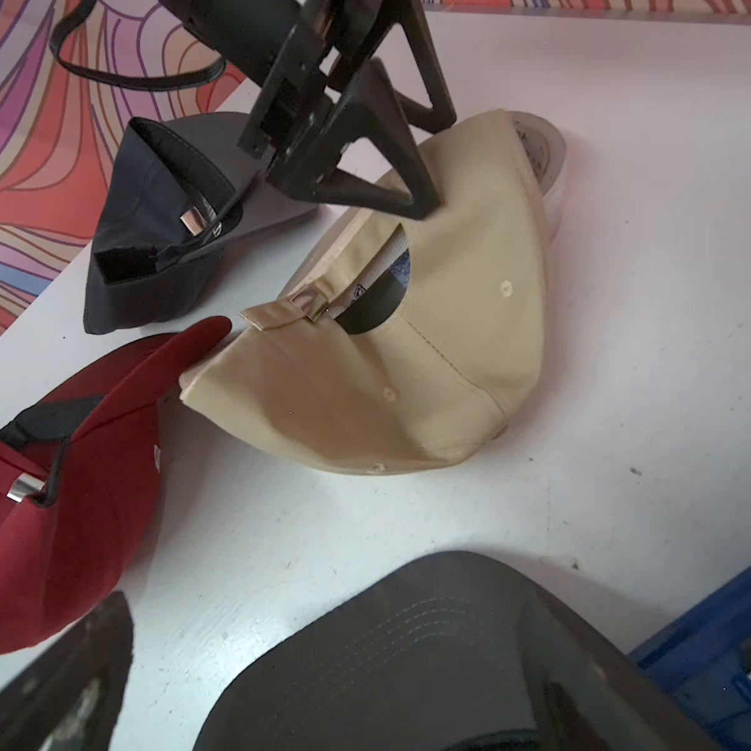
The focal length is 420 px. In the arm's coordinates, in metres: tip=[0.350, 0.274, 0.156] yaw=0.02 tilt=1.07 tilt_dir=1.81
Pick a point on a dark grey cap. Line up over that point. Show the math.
Dark grey cap: at (399, 638)
Going straight down, the gripper lands at: (433, 640)
Error right in the picture ≈ -0.016 m
Error up in the picture ≈ 0.001 m
Picture right, in the arm's axes = (cos(yaw), sin(yaw)) = (cos(0.02), sin(0.02)) = (1.000, 0.020)
Picture up, in the arm's axes = (-sin(yaw), cos(yaw)) = (-0.020, 1.000)
Move = error right · picture right + error up · picture up = -0.016 · (1.000, 0.020) + 0.001 · (-0.020, 1.000) = (-0.016, 0.001) m
New position = tip + move = (0.350, 0.274) + (-0.016, 0.001) = (0.334, 0.275) m
Distance to move = √((-0.016)² + 0.001²) = 0.016 m
Already lined up (within 0.02 m)? 0.016 < 0.02, so yes
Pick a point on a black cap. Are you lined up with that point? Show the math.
Black cap: at (151, 259)
Going straight down, the gripper lands at: (433, 640)
Error right in the picture ≈ -0.202 m
Error up in the picture ≈ 0.264 m
Picture right, in the arm's axes = (cos(yaw), sin(yaw)) = (cos(0.02), sin(0.02)) = (1.000, 0.020)
Picture up, in the arm's axes = (-sin(yaw), cos(yaw)) = (-0.020, 1.000)
Move = error right · picture right + error up · picture up = -0.202 · (1.000, 0.020) + 0.264 · (-0.020, 1.000) = (-0.207, 0.260) m
New position = tip + move = (0.350, 0.274) + (-0.207, 0.260) = (0.143, 0.534) m
Distance to move = √((-0.207)² + 0.260²) = 0.332 m
Lined up (within 0.02 m)? 0.332 ≥ 0.02, so no
